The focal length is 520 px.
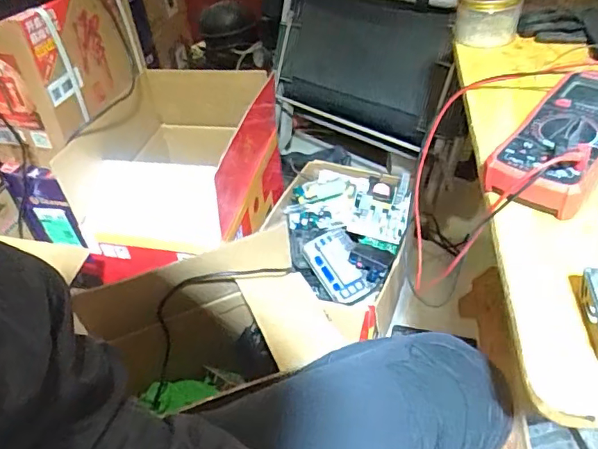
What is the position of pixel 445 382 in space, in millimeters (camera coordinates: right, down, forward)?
(118, 128, 425)

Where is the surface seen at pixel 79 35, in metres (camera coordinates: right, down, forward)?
(-0.399, -0.344, 0.920)

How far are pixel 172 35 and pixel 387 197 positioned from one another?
0.990 meters

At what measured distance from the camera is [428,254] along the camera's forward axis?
46.45 inches

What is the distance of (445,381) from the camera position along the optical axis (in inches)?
16.72

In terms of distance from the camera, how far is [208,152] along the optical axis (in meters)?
1.211

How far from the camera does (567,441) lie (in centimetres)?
82.9

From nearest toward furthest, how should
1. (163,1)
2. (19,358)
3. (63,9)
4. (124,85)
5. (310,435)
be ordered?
(19,358), (310,435), (63,9), (124,85), (163,1)

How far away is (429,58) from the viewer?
41.64 inches

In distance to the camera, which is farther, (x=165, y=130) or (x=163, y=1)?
(x=163, y=1)

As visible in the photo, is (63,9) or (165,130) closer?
(63,9)

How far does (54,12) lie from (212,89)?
13.29 inches

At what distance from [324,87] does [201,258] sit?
0.702 metres

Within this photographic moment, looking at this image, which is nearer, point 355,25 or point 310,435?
point 310,435

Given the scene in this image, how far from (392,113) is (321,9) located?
0.300 meters

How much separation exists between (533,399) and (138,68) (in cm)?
97.3

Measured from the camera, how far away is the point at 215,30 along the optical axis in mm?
1540

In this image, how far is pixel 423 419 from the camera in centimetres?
40.6

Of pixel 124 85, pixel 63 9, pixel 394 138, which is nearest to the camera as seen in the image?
pixel 63 9

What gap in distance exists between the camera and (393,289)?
3.293ft

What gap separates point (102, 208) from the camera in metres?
0.903

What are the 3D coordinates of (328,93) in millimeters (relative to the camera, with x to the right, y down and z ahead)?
(68, -311, 1234)

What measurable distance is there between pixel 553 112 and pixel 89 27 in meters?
0.798
